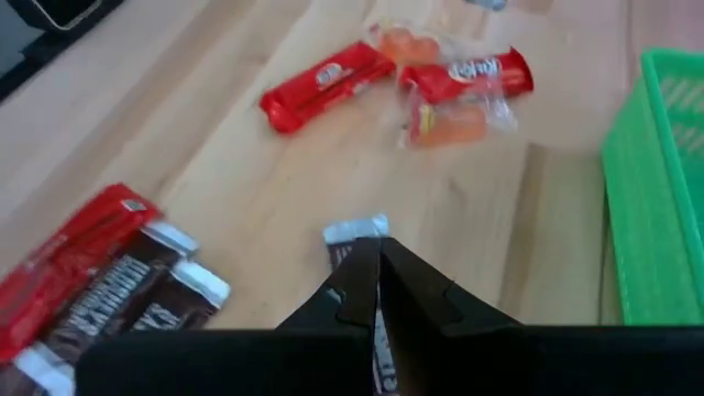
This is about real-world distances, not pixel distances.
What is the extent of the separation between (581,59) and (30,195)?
0.35 metres

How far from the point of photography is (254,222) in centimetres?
18.5

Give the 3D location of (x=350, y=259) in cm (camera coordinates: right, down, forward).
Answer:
(0.0, 1.5, 8.9)

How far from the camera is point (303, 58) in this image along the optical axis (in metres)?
0.25

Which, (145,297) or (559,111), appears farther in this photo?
(559,111)

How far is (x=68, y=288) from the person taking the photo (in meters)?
0.16

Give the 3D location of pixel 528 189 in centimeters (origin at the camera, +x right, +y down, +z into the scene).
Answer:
(9.7, -0.4, 19.4)

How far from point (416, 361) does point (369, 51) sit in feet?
0.68

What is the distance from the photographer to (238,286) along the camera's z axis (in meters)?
0.17

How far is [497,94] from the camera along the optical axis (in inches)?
8.65

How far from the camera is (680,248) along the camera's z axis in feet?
0.41

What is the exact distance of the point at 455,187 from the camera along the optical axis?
0.20 m

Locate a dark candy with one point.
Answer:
(354,232)

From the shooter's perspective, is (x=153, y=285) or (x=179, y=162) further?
(x=179, y=162)

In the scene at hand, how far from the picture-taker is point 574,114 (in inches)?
8.71

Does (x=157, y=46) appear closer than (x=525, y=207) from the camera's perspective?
No

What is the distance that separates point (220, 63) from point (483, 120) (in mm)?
179

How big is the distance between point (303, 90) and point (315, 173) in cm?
5.6
